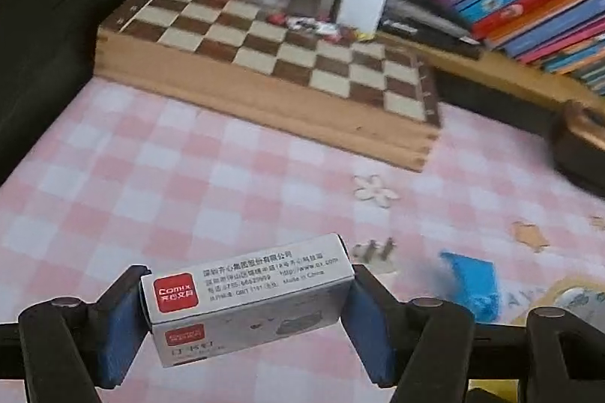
what is distance of the wooden chessboard box at (x=208, y=50) to the camera
Reply in plain English. Looking through the camera, the wooden chessboard box at (x=208, y=50) is about 0.441 m away.
Actual length of the wooden chessboard box at (x=208, y=50), please. Reply in plain English. The longest measurement of the wooden chessboard box at (x=208, y=50) is around 0.284 m.
